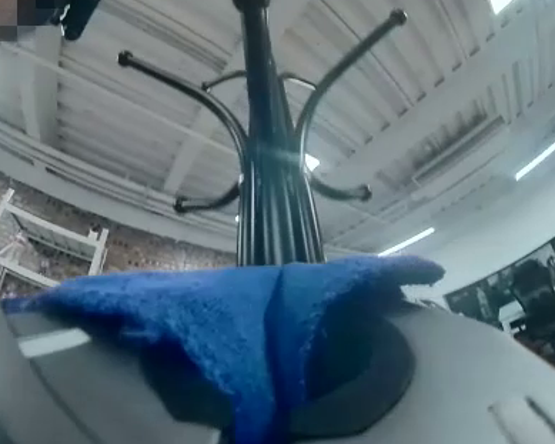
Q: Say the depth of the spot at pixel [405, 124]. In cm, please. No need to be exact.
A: 189 cm
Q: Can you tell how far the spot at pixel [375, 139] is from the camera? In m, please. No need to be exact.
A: 2.17 m
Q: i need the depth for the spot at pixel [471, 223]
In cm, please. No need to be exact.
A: 348 cm
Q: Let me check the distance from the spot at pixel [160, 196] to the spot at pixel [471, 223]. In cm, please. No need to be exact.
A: 530 cm
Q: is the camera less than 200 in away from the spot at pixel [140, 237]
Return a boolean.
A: true
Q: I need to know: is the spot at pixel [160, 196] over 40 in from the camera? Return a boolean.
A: true
